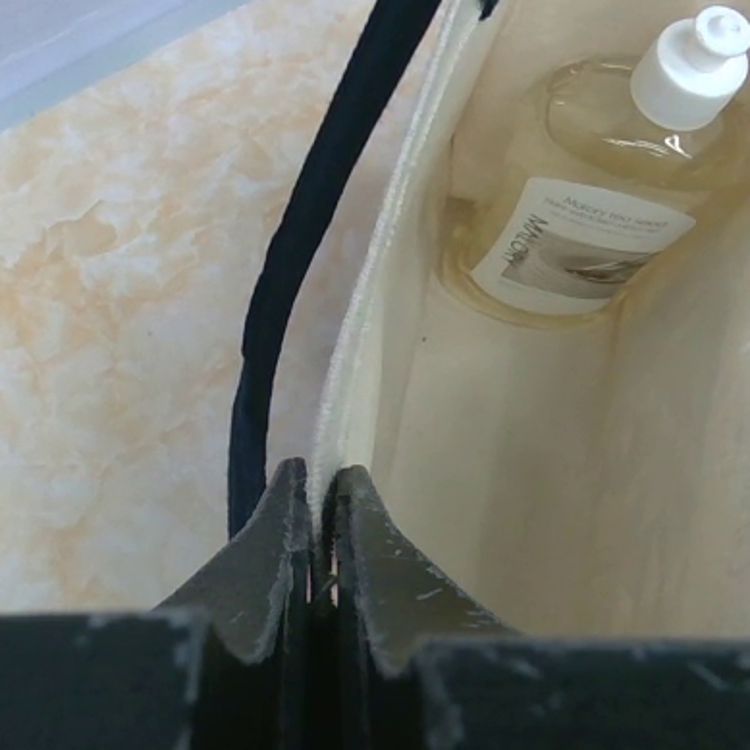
How far left or right should I steer the arm to line up with the bag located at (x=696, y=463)? No need to be exact.
Answer:
0.13 m to the right
